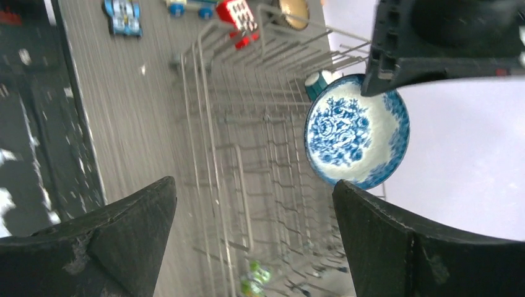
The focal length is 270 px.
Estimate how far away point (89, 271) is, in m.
0.07
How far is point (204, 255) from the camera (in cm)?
50.4
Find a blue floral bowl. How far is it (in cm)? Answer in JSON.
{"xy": [358, 125], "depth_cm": 31.0}
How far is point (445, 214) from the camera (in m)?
0.72
